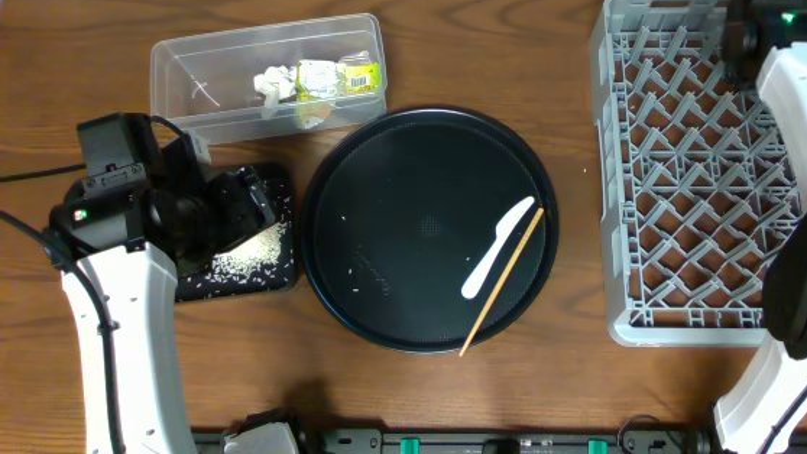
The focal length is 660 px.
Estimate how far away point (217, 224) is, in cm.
63.4
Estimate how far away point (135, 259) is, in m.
0.462
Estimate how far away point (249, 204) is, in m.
0.651
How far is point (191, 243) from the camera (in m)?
0.601
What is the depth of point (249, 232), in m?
0.659
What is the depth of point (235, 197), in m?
0.653
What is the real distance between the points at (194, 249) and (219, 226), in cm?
3.2
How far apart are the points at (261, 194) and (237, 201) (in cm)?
2.5
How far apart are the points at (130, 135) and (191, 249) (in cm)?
11.9
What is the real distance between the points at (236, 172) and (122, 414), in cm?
29.4
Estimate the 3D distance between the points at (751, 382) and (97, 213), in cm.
58.0
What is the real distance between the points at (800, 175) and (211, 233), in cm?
52.5
